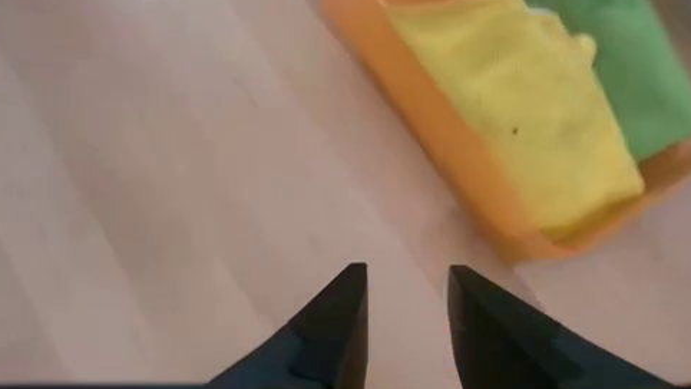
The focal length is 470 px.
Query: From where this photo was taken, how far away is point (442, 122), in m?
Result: 0.256 m
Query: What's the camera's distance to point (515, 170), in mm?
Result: 224 mm
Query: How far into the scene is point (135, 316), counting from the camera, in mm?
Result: 253 mm
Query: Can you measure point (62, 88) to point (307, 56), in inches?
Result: 6.0 in
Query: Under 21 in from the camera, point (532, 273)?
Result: yes
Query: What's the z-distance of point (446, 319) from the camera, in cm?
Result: 26.2 cm
